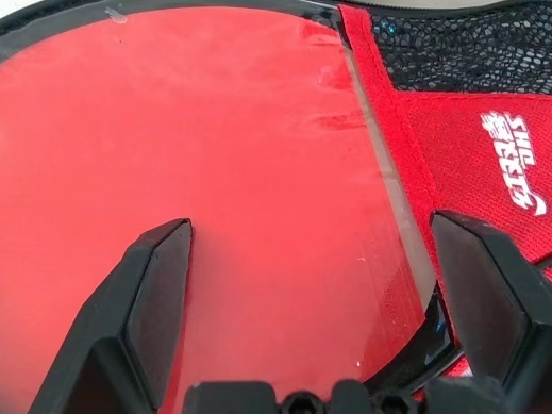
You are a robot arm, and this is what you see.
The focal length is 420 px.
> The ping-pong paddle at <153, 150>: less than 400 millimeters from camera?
Yes
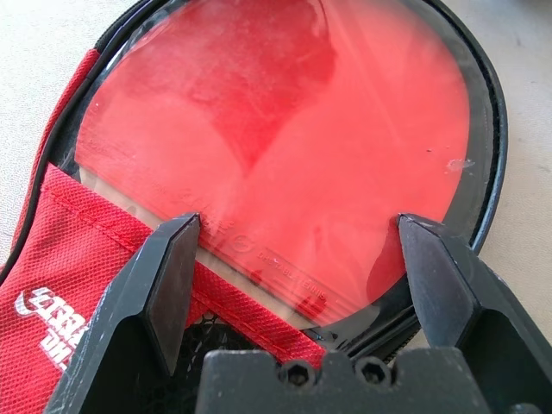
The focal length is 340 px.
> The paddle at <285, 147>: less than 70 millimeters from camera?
No
